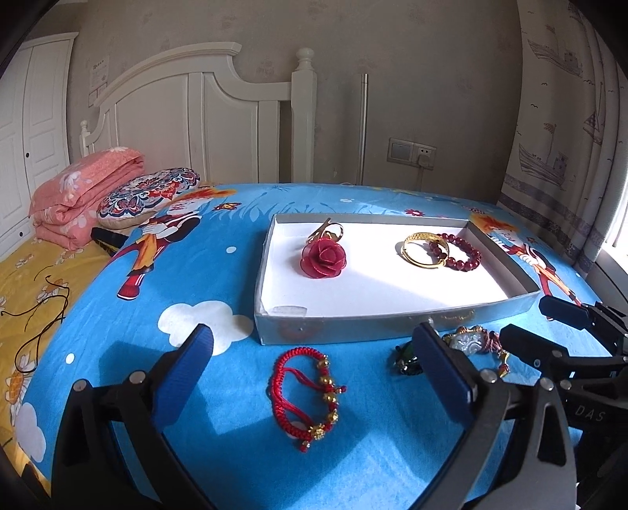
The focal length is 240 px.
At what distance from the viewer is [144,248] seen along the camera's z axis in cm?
27.8

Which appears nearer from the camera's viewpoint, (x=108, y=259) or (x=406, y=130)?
(x=108, y=259)

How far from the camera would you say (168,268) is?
0.803ft

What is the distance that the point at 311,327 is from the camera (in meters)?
0.159

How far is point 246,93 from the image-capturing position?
68.9 cm

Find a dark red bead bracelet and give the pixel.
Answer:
[461, 255]

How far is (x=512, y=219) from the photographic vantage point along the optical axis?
0.456m

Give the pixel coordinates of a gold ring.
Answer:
[328,232]

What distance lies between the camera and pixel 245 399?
132mm

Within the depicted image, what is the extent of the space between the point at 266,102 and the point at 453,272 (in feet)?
2.573

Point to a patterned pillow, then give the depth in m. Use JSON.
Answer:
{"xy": [147, 196], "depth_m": 0.526}

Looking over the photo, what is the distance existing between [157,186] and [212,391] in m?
0.638

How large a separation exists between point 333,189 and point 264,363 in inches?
15.25

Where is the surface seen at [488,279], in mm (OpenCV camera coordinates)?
(214, 26, 239)

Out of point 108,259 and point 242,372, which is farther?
point 108,259

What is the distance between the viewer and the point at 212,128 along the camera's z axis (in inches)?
30.66

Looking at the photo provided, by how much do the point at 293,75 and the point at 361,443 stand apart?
34.11 inches

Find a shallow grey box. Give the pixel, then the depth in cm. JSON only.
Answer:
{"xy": [353, 324], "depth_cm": 16.0}

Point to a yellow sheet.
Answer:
(31, 275)

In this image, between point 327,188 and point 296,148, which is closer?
point 327,188

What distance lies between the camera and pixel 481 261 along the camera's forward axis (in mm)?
270

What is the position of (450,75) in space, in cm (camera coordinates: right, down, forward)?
(47.5, -63.3, 55.2)

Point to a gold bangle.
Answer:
(424, 249)
